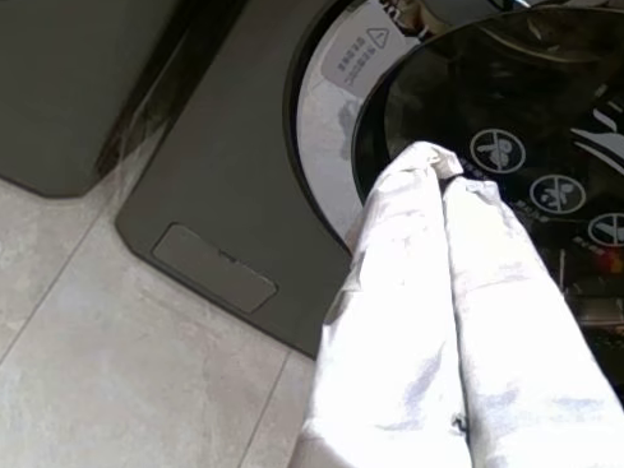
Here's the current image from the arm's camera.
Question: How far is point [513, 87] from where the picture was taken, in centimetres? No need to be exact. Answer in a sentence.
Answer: The z-distance from the camera to point [513, 87] is 73 centimetres.

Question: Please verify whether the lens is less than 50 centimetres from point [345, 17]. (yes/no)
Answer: No.

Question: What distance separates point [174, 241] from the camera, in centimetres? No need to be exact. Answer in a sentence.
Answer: From the viewpoint of this photo, point [174, 241] is 115 centimetres away.

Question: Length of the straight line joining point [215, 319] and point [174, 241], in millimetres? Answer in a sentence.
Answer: In the real scene, point [215, 319] and point [174, 241] are separated by 161 millimetres, point to point.

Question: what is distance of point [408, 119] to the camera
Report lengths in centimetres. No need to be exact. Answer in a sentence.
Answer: The range from the camera to point [408, 119] is 81 centimetres.

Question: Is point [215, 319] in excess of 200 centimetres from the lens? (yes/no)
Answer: No.

